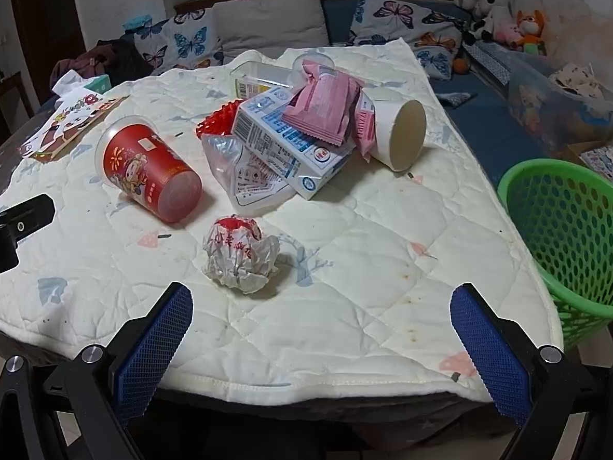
1. On which side should I place a label so it stays clear of the white paper cup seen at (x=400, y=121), left or right?
Left.
2. With x growing to the right, is centre_x minus the white paper cup's x less than zero?
Yes.
